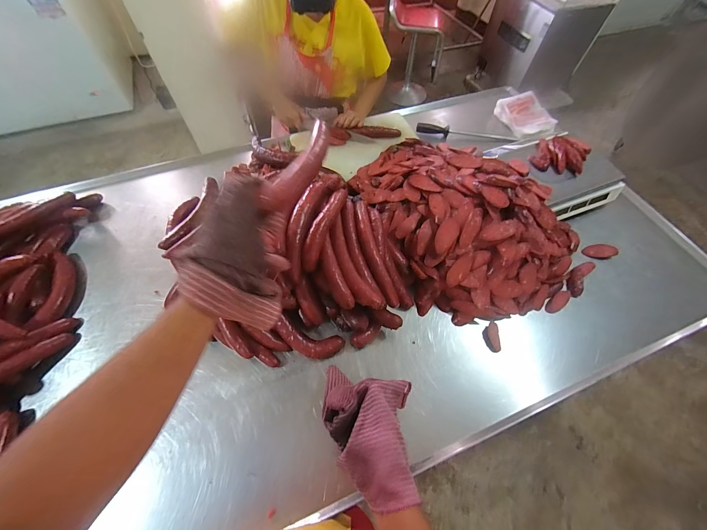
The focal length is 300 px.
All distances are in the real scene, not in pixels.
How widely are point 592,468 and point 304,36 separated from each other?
2.102 metres

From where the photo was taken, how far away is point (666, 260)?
818 millimetres

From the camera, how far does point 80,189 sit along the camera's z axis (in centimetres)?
94.0

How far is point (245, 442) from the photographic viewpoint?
0.628 metres

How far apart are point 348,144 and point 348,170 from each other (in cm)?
12.4

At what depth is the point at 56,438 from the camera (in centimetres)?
26.4

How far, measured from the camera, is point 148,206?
0.936m

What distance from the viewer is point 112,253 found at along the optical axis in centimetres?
82.5

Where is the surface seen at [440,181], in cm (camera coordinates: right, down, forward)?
(23.3, -22.2, 79.2)

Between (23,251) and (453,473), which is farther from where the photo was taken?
(453,473)

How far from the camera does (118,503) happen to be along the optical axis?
0.542 meters

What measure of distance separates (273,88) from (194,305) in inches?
37.42

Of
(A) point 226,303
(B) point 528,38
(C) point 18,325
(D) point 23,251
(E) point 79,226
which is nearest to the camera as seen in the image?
(A) point 226,303

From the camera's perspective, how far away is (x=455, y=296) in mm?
755

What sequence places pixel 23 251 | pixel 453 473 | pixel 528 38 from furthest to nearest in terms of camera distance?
pixel 528 38
pixel 453 473
pixel 23 251

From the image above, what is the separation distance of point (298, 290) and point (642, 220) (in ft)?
3.275

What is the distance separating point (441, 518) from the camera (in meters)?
1.209

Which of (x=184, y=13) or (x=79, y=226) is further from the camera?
(x=184, y=13)

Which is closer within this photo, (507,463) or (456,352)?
(456,352)

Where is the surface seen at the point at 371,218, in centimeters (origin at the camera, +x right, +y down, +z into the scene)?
(4.5, -11.7, 74.5)

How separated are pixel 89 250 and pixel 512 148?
4.413ft

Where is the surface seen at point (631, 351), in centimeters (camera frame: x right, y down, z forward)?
(65.7, 20.5, 70.2)

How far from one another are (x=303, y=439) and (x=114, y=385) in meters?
0.444
